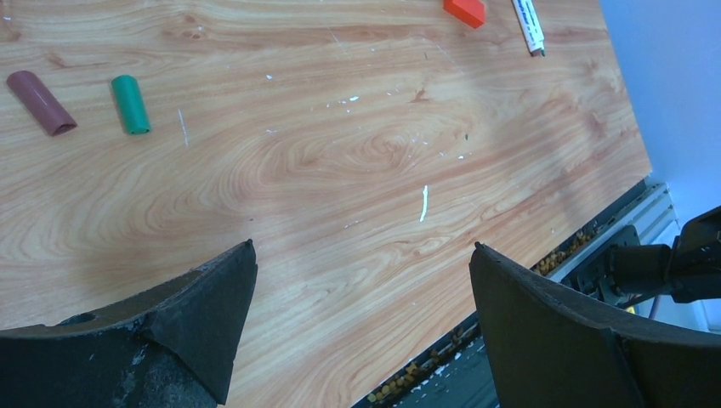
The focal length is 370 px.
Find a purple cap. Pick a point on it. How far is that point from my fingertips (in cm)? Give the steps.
Where the fingertips would meet: at (363, 250), depth: about 14.9 cm
Purple cap: at (53, 118), depth: about 17.9 cm
Forward = object depth - fingertip depth = 17.9 - 14.9 = 3.0 cm
Right of the fingertips: about -15.3 cm
Down from the fingertips: about -6.1 cm
Total distance = sqrt(forward^2 + right^2 + down^2) = sqrt(3.0^2 + (-15.3)^2 + (-6.1)^2) = 16.7 cm
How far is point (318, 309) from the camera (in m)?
0.25
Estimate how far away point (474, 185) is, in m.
0.36
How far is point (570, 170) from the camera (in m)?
0.48
